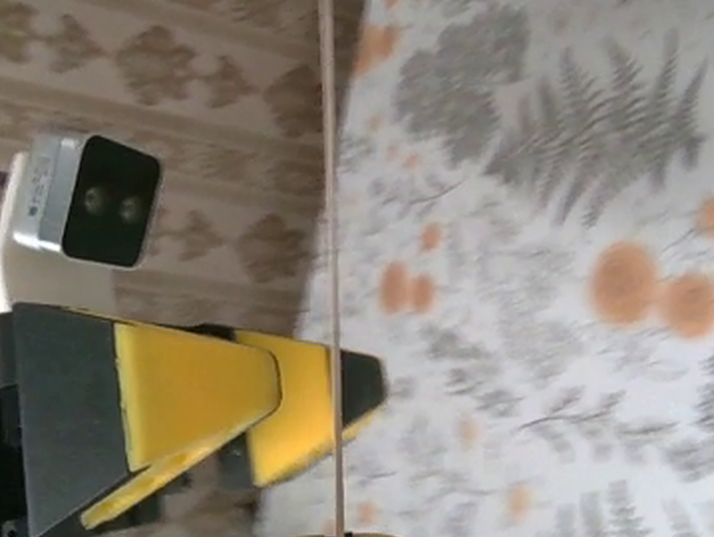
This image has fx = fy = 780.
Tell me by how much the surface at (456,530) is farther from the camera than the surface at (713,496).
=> 14.5 centimeters
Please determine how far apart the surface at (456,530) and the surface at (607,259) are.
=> 18.8 centimeters
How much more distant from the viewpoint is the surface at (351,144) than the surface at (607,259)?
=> 27.7 centimeters
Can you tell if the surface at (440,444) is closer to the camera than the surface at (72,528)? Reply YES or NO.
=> NO
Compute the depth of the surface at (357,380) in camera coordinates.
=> 25.9 centimeters
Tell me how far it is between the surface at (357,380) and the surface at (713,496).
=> 16.5 centimeters
